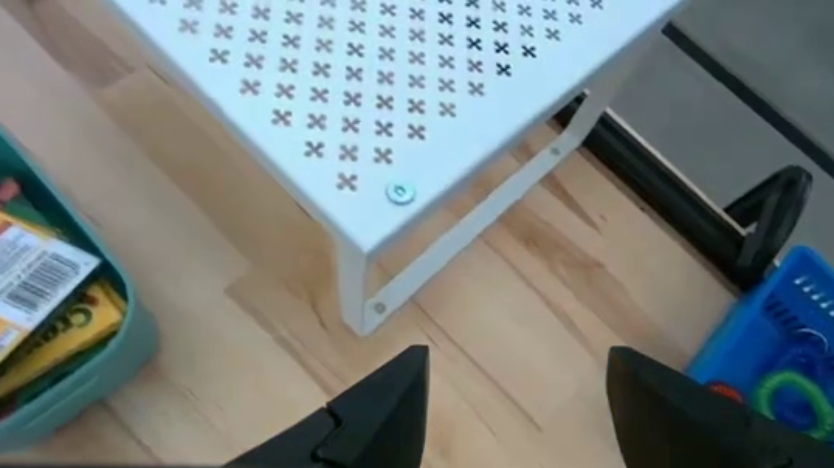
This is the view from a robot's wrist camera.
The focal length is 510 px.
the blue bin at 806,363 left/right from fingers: Right by 8.3 inches.
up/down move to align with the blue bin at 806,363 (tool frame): Down by 4.4 inches.
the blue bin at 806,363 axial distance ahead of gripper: 7.7 inches.
